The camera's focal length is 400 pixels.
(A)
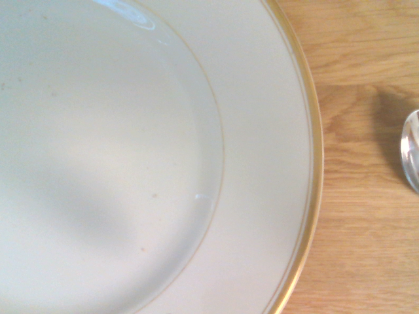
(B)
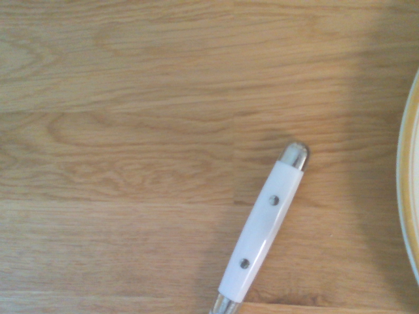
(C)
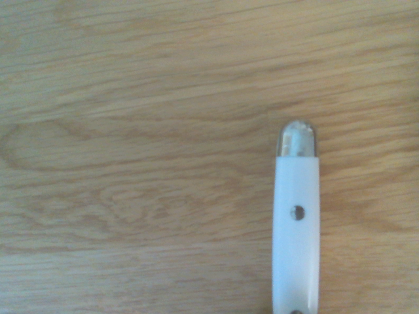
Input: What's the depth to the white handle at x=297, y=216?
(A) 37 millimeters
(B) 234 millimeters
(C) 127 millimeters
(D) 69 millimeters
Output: C
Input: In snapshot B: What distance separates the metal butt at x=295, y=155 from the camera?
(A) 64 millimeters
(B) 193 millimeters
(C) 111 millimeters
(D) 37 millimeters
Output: B
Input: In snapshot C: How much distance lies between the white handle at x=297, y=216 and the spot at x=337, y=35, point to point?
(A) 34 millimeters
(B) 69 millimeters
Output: B
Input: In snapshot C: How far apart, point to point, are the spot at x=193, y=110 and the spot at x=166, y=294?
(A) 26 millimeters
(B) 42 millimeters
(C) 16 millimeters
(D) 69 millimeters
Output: D
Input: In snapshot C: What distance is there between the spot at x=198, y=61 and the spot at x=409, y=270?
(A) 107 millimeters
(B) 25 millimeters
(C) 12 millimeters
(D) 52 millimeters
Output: A
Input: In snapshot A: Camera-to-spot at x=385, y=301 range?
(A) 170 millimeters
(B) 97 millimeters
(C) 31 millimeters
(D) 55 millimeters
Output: A
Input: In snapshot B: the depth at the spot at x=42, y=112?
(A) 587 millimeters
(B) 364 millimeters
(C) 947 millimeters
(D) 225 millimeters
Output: D
